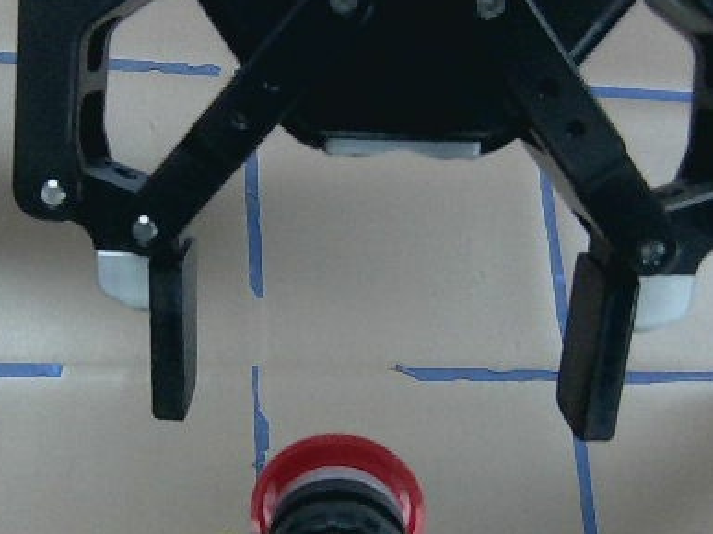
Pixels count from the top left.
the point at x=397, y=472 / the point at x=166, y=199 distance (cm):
11
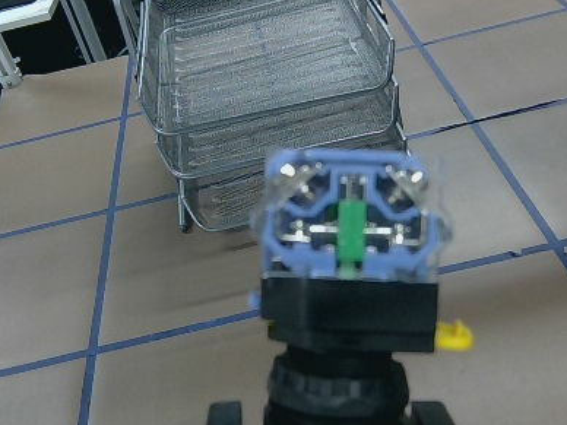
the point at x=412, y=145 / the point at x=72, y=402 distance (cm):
50
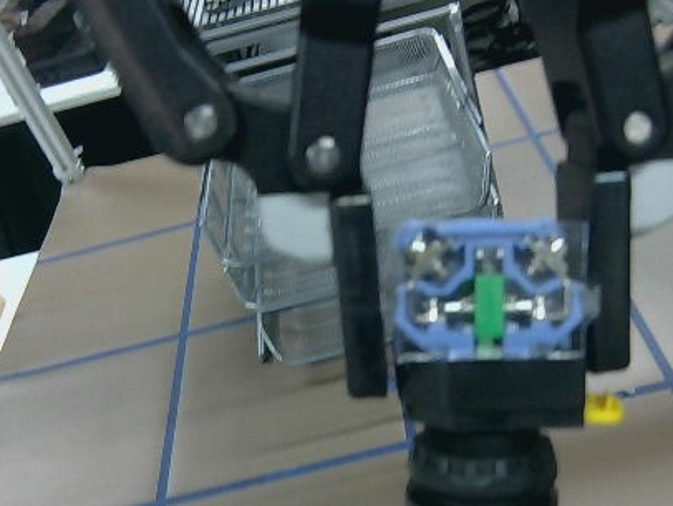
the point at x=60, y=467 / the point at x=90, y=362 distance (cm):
15
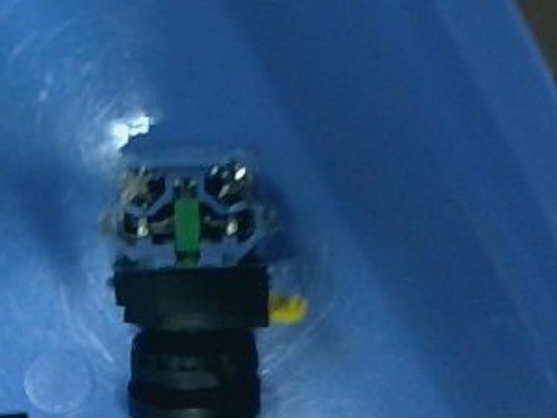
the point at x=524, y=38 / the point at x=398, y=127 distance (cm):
4
